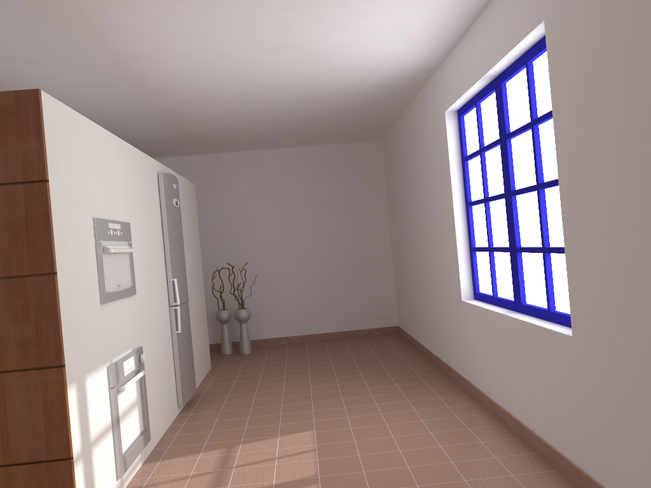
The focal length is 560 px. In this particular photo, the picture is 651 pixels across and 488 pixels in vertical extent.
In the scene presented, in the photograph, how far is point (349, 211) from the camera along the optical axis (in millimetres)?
7224

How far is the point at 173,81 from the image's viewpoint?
4.08 metres

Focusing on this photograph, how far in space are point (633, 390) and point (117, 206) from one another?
2.81 metres

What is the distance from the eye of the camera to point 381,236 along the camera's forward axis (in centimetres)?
724

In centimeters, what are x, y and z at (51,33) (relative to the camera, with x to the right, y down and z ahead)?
(-150, -115, 307)

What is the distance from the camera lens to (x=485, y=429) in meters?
3.47

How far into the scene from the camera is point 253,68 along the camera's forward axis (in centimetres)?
397

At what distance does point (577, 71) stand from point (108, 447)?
9.21 ft

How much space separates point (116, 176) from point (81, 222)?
70 cm

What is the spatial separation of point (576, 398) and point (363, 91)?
314 cm

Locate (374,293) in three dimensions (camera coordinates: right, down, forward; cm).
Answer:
(62, 64, 723)

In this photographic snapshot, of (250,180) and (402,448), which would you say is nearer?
(402,448)

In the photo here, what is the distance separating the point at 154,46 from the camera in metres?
3.38

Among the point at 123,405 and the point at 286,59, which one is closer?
the point at 123,405

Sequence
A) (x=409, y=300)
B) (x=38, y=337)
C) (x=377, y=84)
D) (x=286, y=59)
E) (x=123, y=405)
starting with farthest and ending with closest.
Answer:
(x=409, y=300) > (x=377, y=84) > (x=286, y=59) > (x=123, y=405) > (x=38, y=337)

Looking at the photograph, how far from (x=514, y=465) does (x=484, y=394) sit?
98 cm

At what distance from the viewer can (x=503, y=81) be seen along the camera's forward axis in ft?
10.9

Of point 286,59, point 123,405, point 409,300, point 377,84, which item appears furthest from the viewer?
point 409,300

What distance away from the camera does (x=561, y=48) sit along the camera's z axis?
7.91 ft

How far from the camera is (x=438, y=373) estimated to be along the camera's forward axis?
498 cm

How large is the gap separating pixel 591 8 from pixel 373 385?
3406mm

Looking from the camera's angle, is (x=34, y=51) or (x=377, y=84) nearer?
(x=34, y=51)

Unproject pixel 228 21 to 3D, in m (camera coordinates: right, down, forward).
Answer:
(-0.54, -1.23, 3.11)
